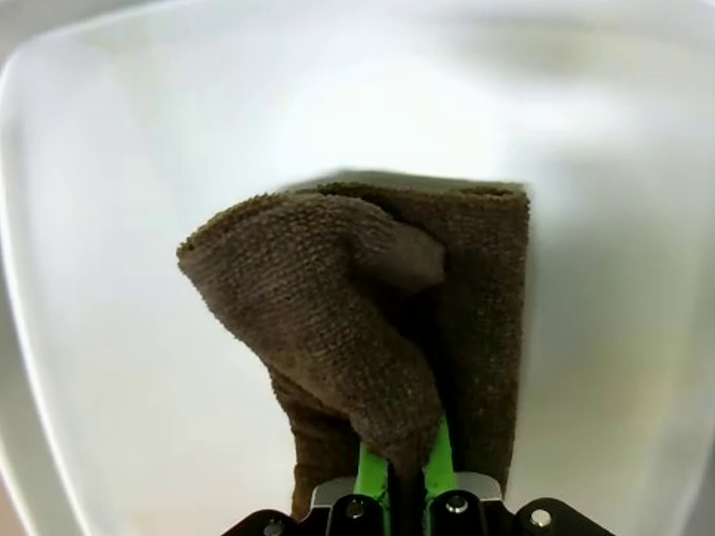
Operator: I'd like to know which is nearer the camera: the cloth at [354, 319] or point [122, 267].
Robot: Between the cloth at [354, 319] and point [122, 267], the one more in the foreground is the cloth at [354, 319].
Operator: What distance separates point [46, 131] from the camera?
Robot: The estimated depth of point [46, 131] from the camera is 16.7 centimeters.
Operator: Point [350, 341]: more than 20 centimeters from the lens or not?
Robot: no
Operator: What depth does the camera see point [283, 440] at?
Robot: Seen from the camera, point [283, 440] lies at a depth of 17.6 centimeters.
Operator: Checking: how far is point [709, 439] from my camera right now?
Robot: Measured from the camera, point [709, 439] is 13.4 centimeters away.
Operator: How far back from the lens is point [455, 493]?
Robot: From the viewpoint of this photo, point [455, 493] is 10.0 centimeters away.
